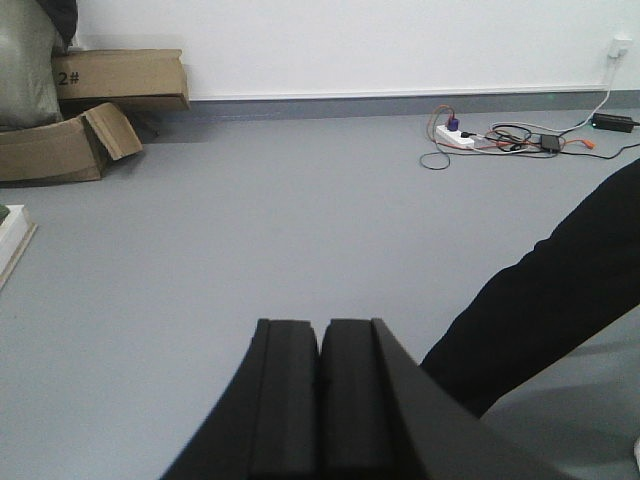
[request] Okay, the floor near x=251, y=219 versus the spot at x=375, y=278: which one's closer to the camera?
[reply] The spot at x=375, y=278.
[request] Say which is more distant from the camera: the spot at x=600, y=75 or the spot at x=380, y=229.
[reply] The spot at x=600, y=75.
[request] Need depth of the spot at x=222, y=250 from the camera. Write numbers in words.
[reply] Five feet.
[request] Is the spot at x=204, y=281 less than 12 feet from the camera? Return a boolean.
[reply] True
[request] Give the depth of the spot at x=487, y=171 relative to the camera. Write numbers in words.
[reply] Seven feet.
[request] Tell me the distance from the viewpoint to the spot at x=310, y=269. Write numbers in words.
[reply] Five feet.
[request] Measure the straight-line distance from the spot at x=204, y=281 to the floor near x=251, y=219. Write numbers in words.
[reply] One foot.
